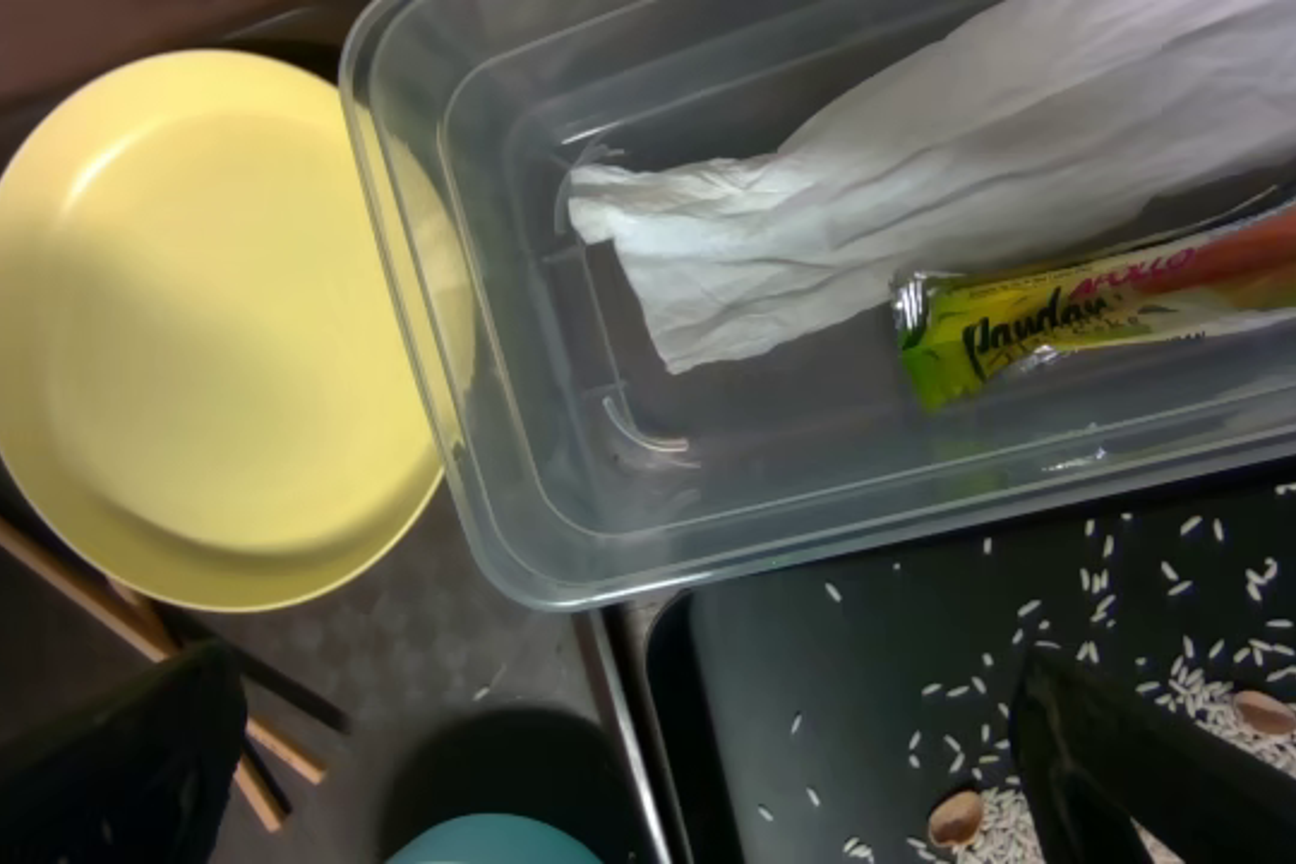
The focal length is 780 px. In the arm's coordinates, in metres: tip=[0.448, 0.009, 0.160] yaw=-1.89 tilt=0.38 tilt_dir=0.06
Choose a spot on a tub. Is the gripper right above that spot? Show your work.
Tub: at (673, 469)
Going straight down, the gripper lands at: (666, 574)
Gap right in the picture ≈ -0.007 m
Gap up in the picture ≈ 0.010 m
Picture right, in the arm's axes = (cos(yaw), sin(yaw)) = (cos(-1.89), sin(-1.89)) = (-0.314, -0.949)
Picture up, in the arm's axes = (-sin(yaw), cos(yaw)) = (0.949, -0.314)
Move = gap right × picture right + gap up × picture up = -0.007 × (-0.314, -0.949) + 0.010 × (0.949, -0.314) = (0.012, 0.004) m
Goal = tip + move = (0.448, 0.009) + (0.012, 0.004) = (0.460, 0.013) m
Distance to move = √(0.012² + 0.004²) = 0.013 m
Lined up (within 0.02 m)? 0.013 < 0.02, so yes
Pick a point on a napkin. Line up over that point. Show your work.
Napkin: at (939, 166)
Going straight down, the gripper lands at: (666, 574)
Gap right in the picture ≈ 0.069 m
Gap up in the picture ≈ 0.100 m
Picture right, in the arm's axes = (cos(yaw), sin(yaw)) = (cos(-1.89), sin(-1.89)) = (-0.314, -0.949)
Picture up, in the arm's axes = (-sin(yaw), cos(yaw)) = (0.949, -0.314)
Move = gap right × picture right + gap up × picture up = 0.069 × (-0.314, -0.949) + 0.100 × (0.949, -0.314) = (0.073, -0.097) m
Goal = tip + move = (0.448, 0.009) + (0.073, -0.097) = (0.521, -0.088) m
Distance to move = √(0.073² + (-0.097)²) = 0.121 m
Already lined up (within 0.02 m)? 0.121 ≥ 0.02, so no
